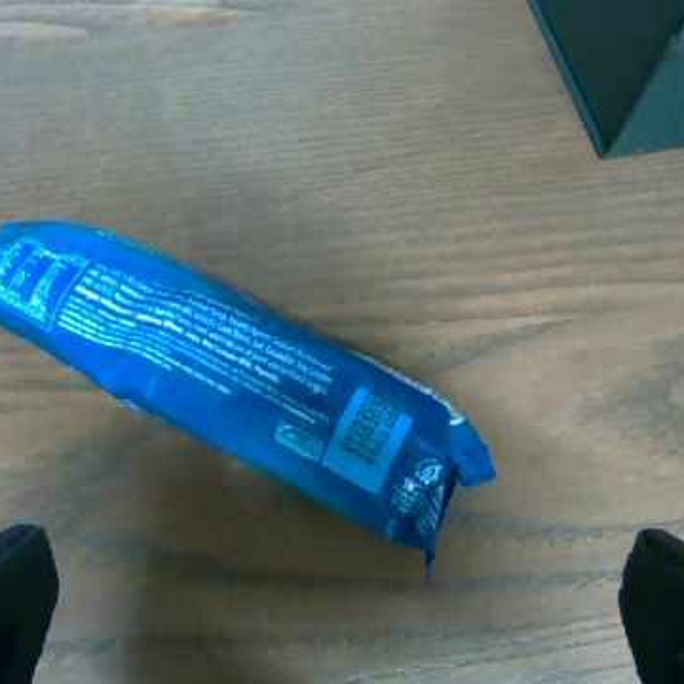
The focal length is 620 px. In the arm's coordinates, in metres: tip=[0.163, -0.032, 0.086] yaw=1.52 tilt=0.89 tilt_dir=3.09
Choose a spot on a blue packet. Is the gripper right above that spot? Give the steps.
Blue packet: pixel (170, 339)
Spot straight below the gripper: (328, 595)
Gap right in the image ≈ -0.046 m
Gap up in the image ≈ 0.066 m
Image right, in the arm's axes = (cos(yaw), sin(yaw)) = (cos(1.52), sin(1.52)) = (0.051, 0.999)
Image up, in the arm's axes = (-sin(yaw), cos(yaw)) = (-0.999, 0.051)
Move = gap right × image right + gap up × image up = -0.046 × (0.051, 0.999) + 0.066 × (-0.999, 0.051) = (-0.068, -0.043) m
Target = tip + move = (0.163, -0.032) + (-0.068, -0.043) = (0.095, -0.075) m
Length of the move = √((-0.068)² + (-0.043)²) = 0.080 m
Lined up (within 0.02 m)? 0.080 ≥ 0.02, so no
